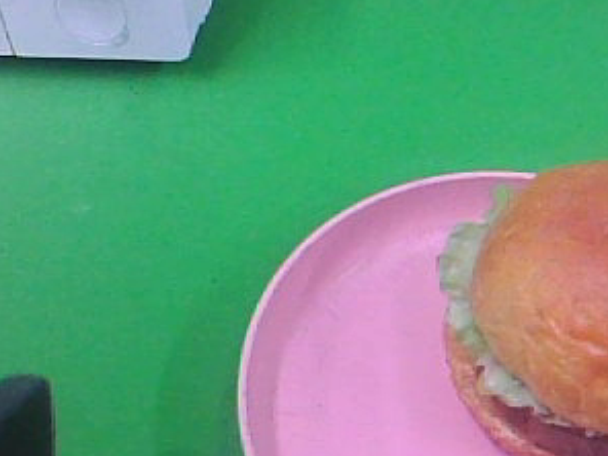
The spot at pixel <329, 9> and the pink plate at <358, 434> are 26 cm apart.
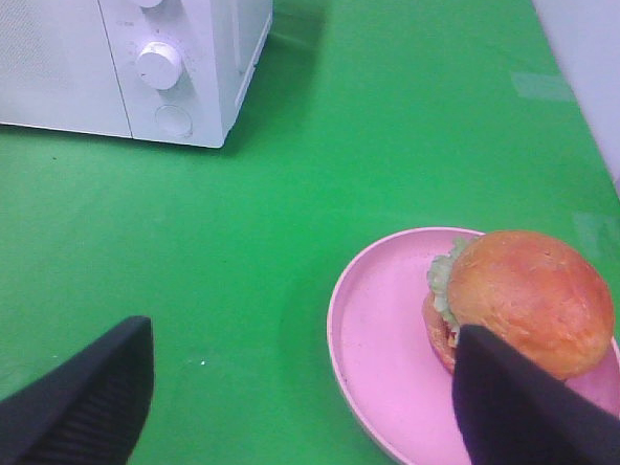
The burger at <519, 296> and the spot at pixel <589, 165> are 29 cm apart.
